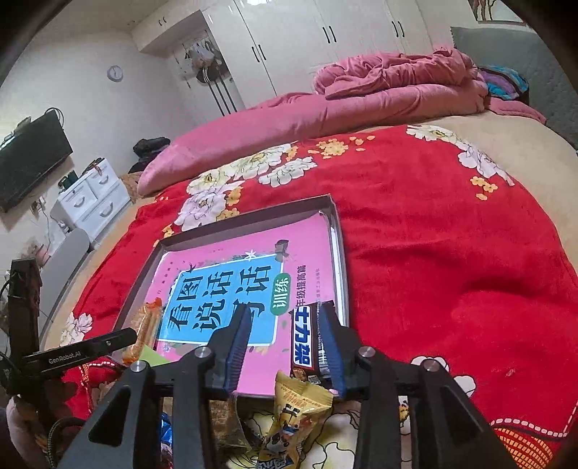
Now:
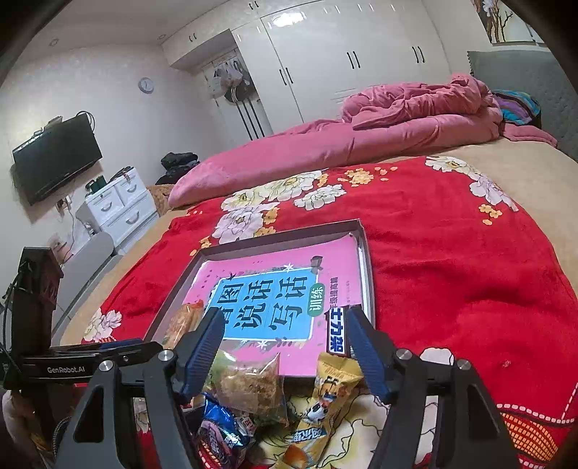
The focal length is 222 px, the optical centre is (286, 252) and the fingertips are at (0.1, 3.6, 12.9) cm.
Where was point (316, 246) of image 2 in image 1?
[282, 229]
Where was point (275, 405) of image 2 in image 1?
[229, 432]
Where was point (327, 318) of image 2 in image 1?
[292, 319]
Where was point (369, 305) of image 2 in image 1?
[342, 299]
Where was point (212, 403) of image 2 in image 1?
[167, 423]
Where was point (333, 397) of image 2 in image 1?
[294, 430]
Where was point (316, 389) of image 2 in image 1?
[274, 417]
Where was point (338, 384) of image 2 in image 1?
[299, 416]
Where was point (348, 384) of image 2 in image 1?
[312, 414]
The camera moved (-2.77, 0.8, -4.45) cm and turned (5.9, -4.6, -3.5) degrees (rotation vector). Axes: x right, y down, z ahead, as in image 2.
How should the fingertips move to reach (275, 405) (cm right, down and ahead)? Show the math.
Same point in image 1: (229, 432)
Lens distortion: too large to triangulate
Depth ≈ 14.3 cm
Right of the camera ≈ -0.9 cm
Down from the camera ≈ 11.9 cm
Offset = (right, down, depth) - fingertips = (-0.9, 11.9, 14.3) - (0.1, 3.6, 12.9) = (-1.0, 8.3, 1.4) cm
Would the fingertips close on that exact spot? no
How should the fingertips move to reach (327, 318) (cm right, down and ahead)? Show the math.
Same point in image 1: (292, 319)
Lens distortion: small
Without the rotation = (292, 319) rotated by (-5.9, 4.6, 3.5) degrees = (305, 346)
Shift in y = 346 - 318 = 28 px
Pixels from centre = 346 - 252 = 94 px
Depth = (focal length · move down - pixels from centre · move ahead) / shift = (222 · 0.8 - 94 · (-4.45)) / 28 = (177.6 - (-418.3)) / 28 = 595.9 / 28 = 21.3 cm
Right of the camera ≈ 4.1 cm
Down from the camera ≈ 6.5 cm
Offset = (right, down, depth) - fingertips = (4.1, 6.5, 21.3) - (0.1, 3.6, 12.9) = (4.0, 2.9, 8.4) cm
Would the fingertips close on that exact spot? no
